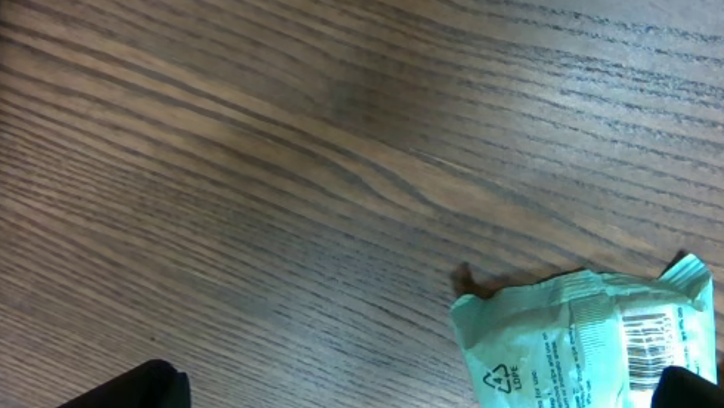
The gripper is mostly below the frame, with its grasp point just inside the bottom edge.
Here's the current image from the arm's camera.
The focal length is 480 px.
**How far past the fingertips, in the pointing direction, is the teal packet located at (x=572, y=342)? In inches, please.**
About 1.7 in

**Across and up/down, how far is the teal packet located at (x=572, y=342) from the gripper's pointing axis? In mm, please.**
50 mm right and 26 mm down

